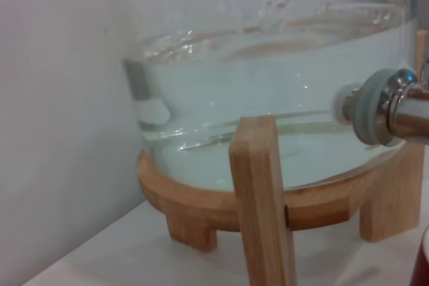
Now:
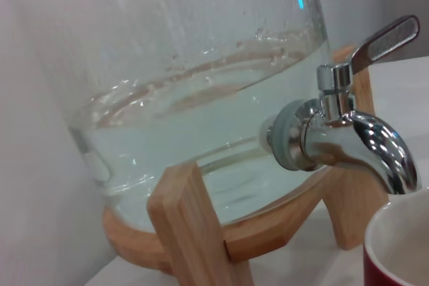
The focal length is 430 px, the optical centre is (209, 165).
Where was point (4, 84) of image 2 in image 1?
[38, 15]
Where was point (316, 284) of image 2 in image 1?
[338, 271]
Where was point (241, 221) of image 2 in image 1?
[303, 189]
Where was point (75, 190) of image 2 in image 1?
[90, 142]
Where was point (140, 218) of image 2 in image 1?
[189, 171]
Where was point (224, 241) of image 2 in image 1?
[285, 205]
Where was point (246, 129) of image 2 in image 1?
[330, 90]
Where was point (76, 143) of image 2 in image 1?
[132, 80]
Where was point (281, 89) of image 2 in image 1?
[375, 52]
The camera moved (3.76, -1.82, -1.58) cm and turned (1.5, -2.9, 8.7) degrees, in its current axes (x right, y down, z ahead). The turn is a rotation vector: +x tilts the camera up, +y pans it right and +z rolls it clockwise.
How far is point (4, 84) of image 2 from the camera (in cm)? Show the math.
In image 1: (38, 15)
Lens distortion: small
Without the rotation = (38, 15) rotated by (-1.5, 2.9, -8.7) degrees = (45, 55)
Shift in x = 45 - 4 = 41 px
Pixels from centre = 45 - 209 = -164 px
Depth = (focal length × move right - pixels from centre × move ahead) / shift = (430 × 3.76 - (-164) × (-1.58)) / 41 = (1616.8 - 259.12) / 41 = 1357.68 / 41 = 33.1 cm
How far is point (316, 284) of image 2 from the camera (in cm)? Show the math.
In image 1: (338, 271)
Lens distortion: small
Without the rotation = (338, 271) rotated by (-1.5, 2.9, -8.7) degrees = (379, 262)
Shift in x = 379 - 316 = 63 px
Pixels from centre = 379 - 209 = 170 px
Depth = (focal length × move right - pixels from centre × move ahead) / shift = (430 × 3.76 - 170 × (-1.58)) / 63 = (1616.8 - (-268.6)) / 63 = 1885.4 / 63 = 29.9 cm
